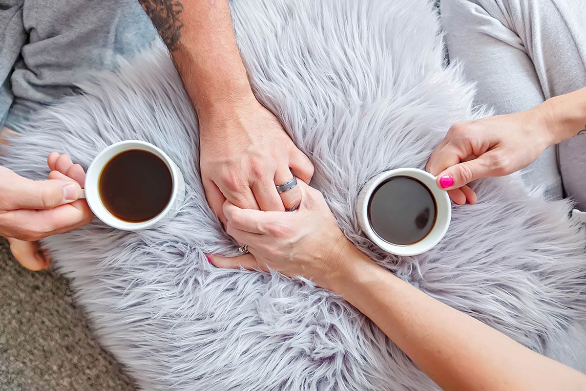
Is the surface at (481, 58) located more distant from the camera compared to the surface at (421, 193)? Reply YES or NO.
YES
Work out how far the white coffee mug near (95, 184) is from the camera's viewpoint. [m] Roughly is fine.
Around 0.43 m
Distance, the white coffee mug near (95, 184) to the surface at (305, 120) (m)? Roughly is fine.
Around 0.21 m
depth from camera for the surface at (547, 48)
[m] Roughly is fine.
Around 0.50 m
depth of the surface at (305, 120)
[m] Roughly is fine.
Around 0.48 m
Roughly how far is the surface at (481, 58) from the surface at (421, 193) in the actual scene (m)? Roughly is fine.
Around 0.19 m
